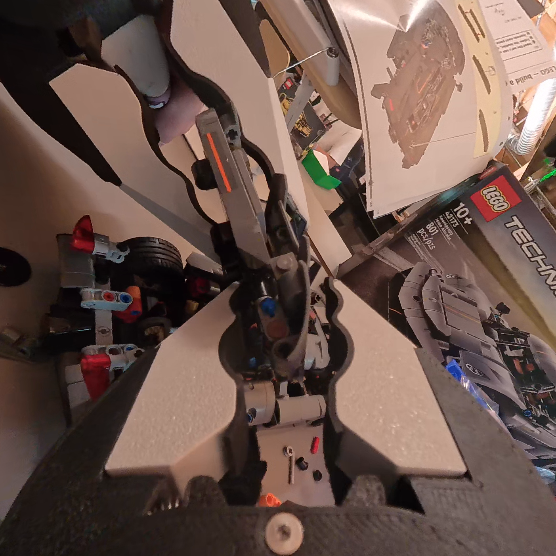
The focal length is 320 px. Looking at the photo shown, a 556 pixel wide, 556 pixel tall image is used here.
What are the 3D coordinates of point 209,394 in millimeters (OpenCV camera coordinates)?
(-16, 29, 75)

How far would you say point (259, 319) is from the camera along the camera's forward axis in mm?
102

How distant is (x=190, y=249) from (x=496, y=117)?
37.4 cm

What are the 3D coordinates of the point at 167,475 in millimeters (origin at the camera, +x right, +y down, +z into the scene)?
(-21, 39, 58)

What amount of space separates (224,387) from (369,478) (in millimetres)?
39

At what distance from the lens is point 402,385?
0.253 ft

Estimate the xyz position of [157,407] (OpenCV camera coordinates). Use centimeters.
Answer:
(-2.8, 3.1, 7.2)

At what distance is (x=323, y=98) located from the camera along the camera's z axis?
0.357 metres

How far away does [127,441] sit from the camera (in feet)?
0.211

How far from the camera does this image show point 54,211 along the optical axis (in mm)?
218

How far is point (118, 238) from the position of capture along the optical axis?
9.58 inches

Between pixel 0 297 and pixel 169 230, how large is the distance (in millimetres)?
142

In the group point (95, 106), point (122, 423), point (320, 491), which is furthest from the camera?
point (320, 491)

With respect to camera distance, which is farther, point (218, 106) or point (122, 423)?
point (218, 106)

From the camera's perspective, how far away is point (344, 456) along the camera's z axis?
0.222ft

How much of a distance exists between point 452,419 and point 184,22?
0.162 metres

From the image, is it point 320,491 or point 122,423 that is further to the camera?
point 320,491

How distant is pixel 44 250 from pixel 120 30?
12.3 cm

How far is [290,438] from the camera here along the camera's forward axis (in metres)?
0.246

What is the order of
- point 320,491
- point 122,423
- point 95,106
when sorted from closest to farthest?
point 122,423 → point 95,106 → point 320,491

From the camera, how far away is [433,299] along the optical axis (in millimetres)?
432

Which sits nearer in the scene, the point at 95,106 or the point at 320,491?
the point at 95,106

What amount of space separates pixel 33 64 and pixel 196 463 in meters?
0.152
